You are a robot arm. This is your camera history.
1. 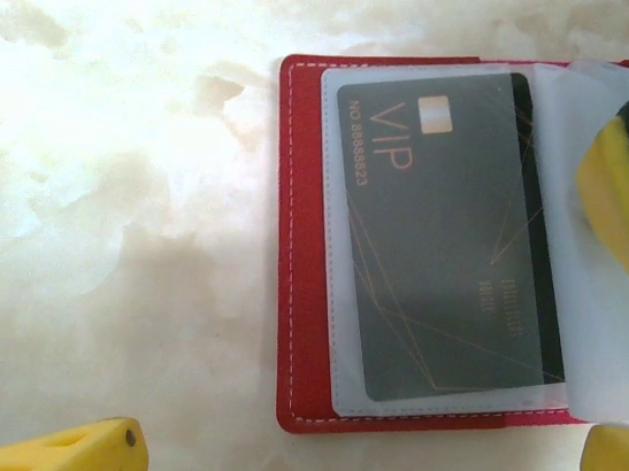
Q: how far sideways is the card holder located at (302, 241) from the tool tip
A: 1.7 centimetres left.
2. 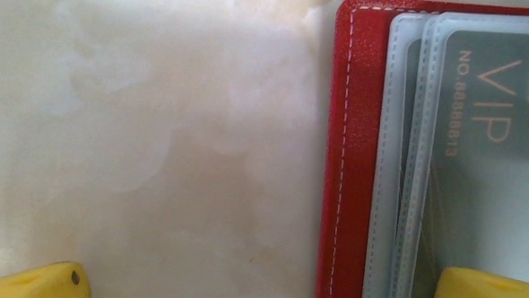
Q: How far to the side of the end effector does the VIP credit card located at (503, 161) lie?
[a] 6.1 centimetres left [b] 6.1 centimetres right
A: b
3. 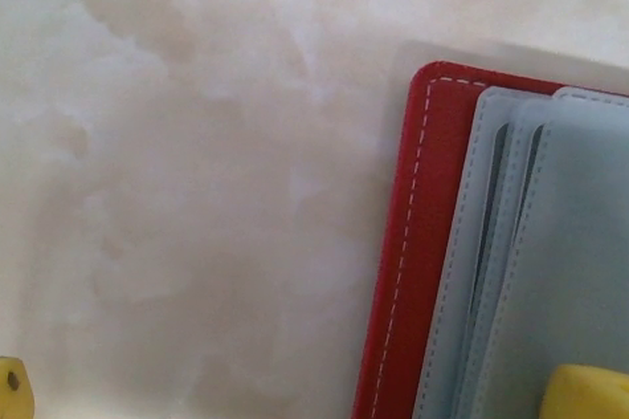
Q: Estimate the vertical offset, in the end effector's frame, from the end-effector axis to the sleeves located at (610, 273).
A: 1.9 centimetres up.
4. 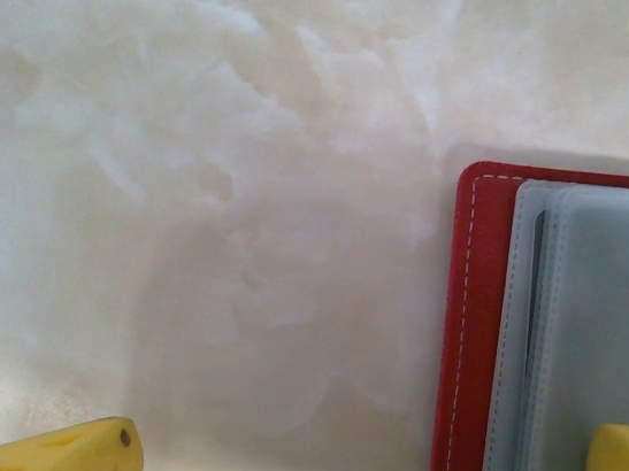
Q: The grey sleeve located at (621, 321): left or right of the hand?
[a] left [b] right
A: b
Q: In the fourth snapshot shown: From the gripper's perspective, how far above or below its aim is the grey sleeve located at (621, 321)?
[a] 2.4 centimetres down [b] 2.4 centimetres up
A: b
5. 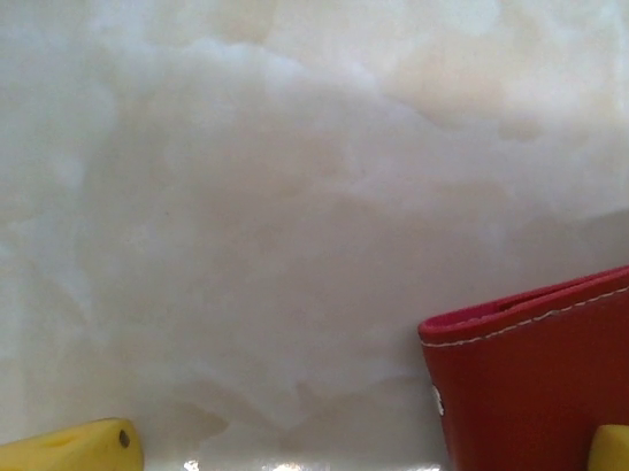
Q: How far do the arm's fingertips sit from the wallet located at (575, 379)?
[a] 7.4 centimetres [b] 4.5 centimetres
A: b
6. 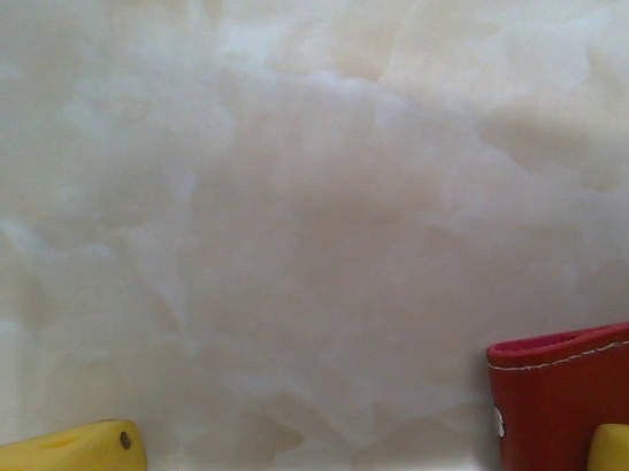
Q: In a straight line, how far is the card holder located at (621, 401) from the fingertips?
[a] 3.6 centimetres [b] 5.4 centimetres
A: b
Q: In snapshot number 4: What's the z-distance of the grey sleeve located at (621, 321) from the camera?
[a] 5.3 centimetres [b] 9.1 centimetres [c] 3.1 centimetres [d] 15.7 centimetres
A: b
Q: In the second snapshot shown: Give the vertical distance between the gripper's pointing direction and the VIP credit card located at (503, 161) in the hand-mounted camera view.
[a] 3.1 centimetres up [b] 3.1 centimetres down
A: a
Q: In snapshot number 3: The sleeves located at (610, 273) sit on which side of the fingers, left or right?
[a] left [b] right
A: b
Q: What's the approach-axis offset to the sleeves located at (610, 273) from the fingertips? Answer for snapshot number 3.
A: 0.9 centimetres.
